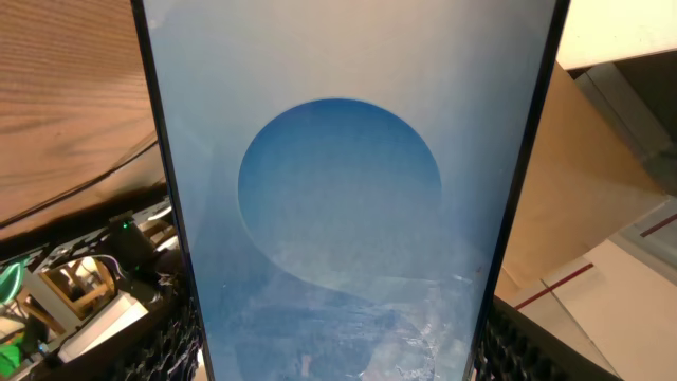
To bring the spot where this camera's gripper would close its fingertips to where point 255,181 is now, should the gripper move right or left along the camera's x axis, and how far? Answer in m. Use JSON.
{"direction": "left", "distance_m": 0.018}

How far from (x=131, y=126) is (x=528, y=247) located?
92.9 cm

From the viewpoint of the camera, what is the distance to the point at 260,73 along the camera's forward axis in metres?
0.07

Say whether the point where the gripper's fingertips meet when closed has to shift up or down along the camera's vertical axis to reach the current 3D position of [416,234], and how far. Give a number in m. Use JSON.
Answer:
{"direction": "up", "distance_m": 0.023}

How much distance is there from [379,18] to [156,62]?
0.04 meters

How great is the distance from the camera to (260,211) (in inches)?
3.12

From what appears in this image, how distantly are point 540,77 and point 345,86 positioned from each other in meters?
0.04

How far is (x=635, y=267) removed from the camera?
1.77 meters

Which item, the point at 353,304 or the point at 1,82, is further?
the point at 1,82

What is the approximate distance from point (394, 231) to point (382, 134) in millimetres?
23

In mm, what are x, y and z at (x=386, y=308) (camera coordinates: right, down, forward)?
(12, 30, 89)

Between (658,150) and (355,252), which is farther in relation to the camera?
(658,150)

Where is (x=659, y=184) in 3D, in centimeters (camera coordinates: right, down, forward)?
(77.8, -1.6, 83.1)

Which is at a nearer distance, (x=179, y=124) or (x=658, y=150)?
(x=179, y=124)

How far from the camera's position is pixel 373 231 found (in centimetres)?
8.2

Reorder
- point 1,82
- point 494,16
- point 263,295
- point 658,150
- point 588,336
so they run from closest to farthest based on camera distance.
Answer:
point 494,16, point 263,295, point 1,82, point 658,150, point 588,336

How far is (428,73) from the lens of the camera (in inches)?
2.69

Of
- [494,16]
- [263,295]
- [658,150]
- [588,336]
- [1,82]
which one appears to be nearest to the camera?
[494,16]

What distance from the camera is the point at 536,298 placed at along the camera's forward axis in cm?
231.6

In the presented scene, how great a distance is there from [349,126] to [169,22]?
40 mm

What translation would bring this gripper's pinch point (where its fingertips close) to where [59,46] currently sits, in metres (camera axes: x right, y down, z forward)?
(-0.170, -0.122, 0.111)

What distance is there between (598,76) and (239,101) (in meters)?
0.99

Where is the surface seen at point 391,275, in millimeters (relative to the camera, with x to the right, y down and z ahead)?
(13, 21, 85)

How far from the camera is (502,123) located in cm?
7.1

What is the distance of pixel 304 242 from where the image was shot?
83 mm

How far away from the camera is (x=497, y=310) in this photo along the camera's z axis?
8.6 cm

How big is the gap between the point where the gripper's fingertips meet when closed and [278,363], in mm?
22
